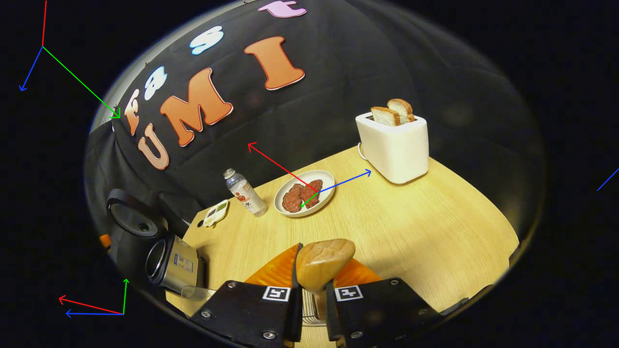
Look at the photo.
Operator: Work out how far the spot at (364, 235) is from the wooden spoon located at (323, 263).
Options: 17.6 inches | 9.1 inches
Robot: 9.1 inches
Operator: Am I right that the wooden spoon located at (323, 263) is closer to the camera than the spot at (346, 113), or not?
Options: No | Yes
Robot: Yes
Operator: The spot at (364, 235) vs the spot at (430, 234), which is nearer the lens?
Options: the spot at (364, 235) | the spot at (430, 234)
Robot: the spot at (430, 234)
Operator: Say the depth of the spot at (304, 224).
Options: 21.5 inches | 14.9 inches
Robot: 14.9 inches
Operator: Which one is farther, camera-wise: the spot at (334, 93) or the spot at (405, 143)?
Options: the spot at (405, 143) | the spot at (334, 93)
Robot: the spot at (334, 93)
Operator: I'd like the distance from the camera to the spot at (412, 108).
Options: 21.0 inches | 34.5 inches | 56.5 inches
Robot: 21.0 inches
